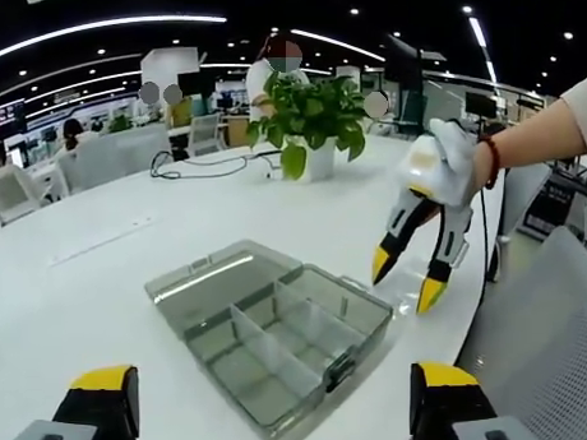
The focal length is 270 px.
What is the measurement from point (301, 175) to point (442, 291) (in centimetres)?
50.9

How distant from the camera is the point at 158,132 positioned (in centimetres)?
109.4

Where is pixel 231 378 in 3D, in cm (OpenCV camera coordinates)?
(-5.4, 14.1, 20.6)

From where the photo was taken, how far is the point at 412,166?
0.228m

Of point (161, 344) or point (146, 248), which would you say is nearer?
point (161, 344)

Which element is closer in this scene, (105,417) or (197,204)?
(105,417)

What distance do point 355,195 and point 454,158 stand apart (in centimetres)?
44.7

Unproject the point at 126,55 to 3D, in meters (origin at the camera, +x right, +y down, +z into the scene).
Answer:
(-3.319, -3.596, 4.045)

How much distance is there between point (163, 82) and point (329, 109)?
5.355 meters

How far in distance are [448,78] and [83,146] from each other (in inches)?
240.18

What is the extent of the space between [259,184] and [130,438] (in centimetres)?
69.7

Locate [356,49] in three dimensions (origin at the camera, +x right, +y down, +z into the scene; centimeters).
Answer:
(141.0, -370.5, 484.1)

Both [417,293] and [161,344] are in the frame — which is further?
[417,293]

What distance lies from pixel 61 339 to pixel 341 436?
1.093ft

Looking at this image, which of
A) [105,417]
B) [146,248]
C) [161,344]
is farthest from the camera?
[146,248]

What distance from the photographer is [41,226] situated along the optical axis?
0.544 metres

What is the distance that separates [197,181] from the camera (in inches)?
30.81

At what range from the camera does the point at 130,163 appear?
1017 millimetres

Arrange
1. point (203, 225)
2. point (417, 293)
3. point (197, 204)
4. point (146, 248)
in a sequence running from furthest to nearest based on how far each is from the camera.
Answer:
point (197, 204), point (203, 225), point (146, 248), point (417, 293)

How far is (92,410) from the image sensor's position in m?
0.052

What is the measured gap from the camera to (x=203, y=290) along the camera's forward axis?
284 millimetres

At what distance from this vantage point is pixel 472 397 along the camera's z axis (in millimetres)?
68

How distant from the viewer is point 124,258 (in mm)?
389
